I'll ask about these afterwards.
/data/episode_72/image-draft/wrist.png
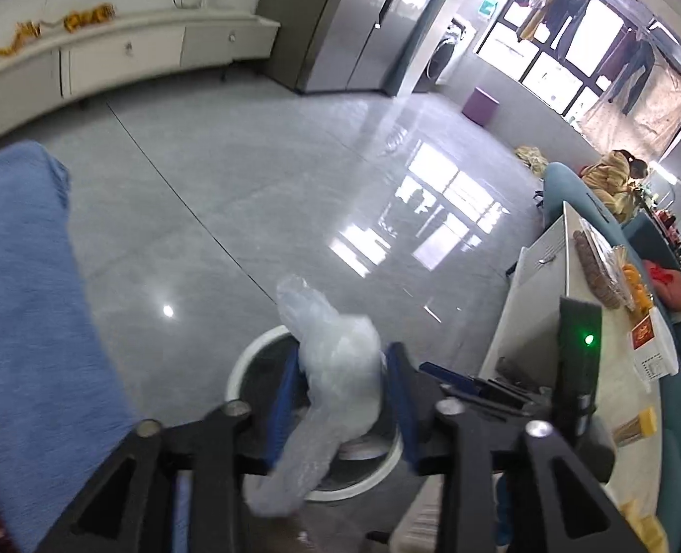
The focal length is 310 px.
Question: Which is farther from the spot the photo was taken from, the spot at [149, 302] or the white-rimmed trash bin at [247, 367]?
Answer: The spot at [149, 302]

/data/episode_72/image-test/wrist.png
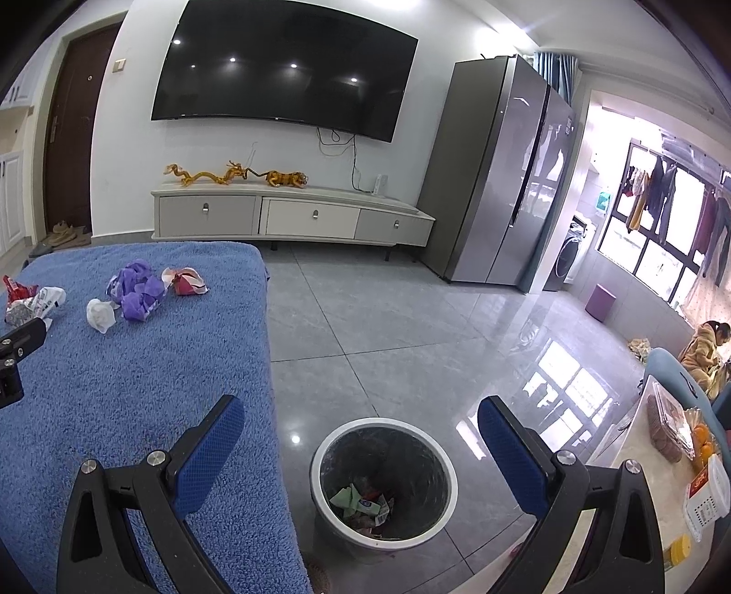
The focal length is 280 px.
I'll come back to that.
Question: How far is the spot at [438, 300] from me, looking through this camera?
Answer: 161.8cm

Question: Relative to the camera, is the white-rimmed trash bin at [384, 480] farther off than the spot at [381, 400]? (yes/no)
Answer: No

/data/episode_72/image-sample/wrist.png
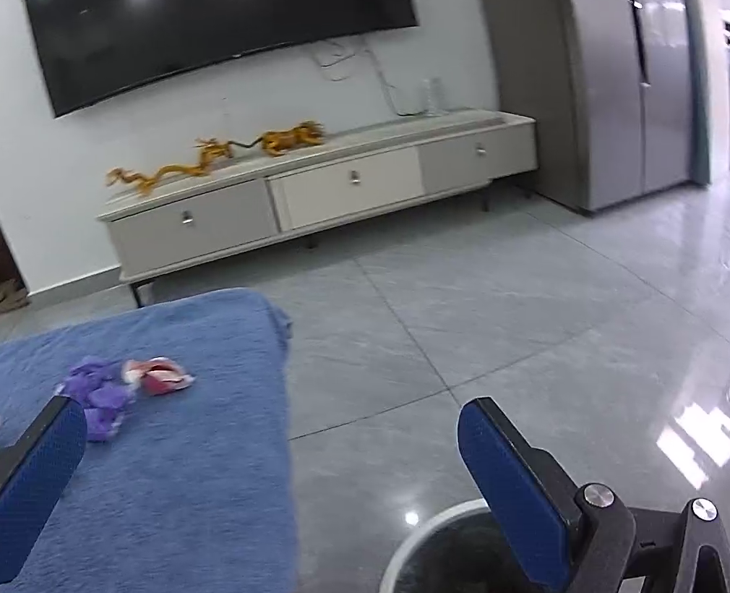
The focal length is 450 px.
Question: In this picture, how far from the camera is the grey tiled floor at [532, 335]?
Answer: 114.3cm

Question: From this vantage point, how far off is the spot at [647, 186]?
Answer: 170.3cm

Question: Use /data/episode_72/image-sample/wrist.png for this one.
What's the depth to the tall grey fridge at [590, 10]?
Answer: 126.1cm

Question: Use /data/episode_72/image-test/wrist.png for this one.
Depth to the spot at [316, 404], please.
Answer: 81.0cm

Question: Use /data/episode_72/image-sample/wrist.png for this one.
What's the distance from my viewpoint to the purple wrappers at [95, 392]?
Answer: 38.8cm

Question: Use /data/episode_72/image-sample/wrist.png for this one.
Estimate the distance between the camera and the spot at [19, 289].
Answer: 190.7cm

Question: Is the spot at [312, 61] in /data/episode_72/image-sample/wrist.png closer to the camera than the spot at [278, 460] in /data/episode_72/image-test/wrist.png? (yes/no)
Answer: No

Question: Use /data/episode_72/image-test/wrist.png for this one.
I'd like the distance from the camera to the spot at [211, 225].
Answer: 132.1cm

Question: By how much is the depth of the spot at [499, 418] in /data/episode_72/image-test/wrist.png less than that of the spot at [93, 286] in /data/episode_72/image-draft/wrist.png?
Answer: 47.6cm

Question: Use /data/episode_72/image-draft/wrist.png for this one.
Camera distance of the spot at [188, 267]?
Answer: 70.3cm

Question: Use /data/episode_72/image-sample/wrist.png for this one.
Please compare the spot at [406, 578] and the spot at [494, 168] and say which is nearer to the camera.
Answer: The spot at [406, 578]

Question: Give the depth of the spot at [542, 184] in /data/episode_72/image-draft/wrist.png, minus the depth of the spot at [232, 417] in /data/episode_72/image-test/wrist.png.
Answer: 239.1cm

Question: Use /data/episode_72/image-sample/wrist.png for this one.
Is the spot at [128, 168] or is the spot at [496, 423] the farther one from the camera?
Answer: The spot at [128, 168]

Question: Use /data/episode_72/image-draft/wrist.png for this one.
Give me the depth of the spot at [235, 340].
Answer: 65.0cm

